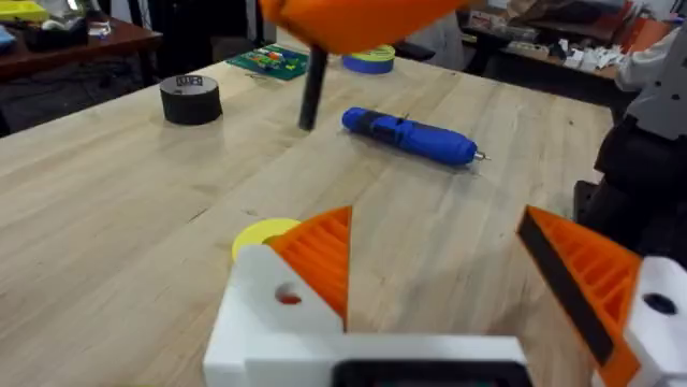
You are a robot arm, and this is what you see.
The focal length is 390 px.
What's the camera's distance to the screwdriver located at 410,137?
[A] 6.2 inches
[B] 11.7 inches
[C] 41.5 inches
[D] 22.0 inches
[D]
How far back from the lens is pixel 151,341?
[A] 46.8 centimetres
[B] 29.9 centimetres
[B]
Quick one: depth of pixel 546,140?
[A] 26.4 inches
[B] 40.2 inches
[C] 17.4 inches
[A]
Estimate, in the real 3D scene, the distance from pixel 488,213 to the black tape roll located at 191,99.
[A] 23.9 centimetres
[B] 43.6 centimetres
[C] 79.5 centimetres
[B]
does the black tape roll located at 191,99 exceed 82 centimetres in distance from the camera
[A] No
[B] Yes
[A]
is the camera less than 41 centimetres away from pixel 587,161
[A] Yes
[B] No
[B]
